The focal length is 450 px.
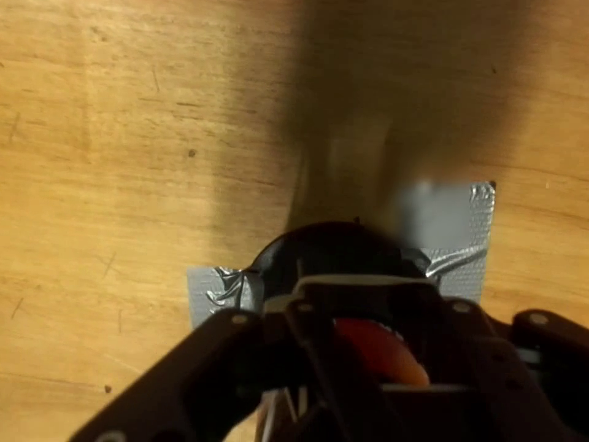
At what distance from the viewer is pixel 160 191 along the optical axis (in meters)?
0.24

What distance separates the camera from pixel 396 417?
7.7 cm

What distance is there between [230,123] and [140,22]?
0.197 ft

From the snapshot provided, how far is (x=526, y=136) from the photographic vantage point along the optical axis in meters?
0.22

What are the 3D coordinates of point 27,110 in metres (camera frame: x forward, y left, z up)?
(0.220, 0.134, 0.055)

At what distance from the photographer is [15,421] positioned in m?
0.30

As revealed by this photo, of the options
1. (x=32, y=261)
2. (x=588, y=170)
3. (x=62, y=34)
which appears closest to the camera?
(x=62, y=34)

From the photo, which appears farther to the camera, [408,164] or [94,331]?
[94,331]

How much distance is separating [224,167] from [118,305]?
11.0 centimetres

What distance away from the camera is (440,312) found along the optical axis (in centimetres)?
12.7

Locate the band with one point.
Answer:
(361, 280)

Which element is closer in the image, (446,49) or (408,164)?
(446,49)

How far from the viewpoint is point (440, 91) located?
0.703 ft

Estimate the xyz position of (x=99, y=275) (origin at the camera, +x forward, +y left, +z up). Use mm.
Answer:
(257, 113, -32)

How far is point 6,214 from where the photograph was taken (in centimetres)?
24.3

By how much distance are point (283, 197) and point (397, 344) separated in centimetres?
11.6

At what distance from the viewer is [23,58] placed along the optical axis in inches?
8.29

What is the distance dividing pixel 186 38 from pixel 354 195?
112 mm

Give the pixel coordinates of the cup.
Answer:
(380,355)
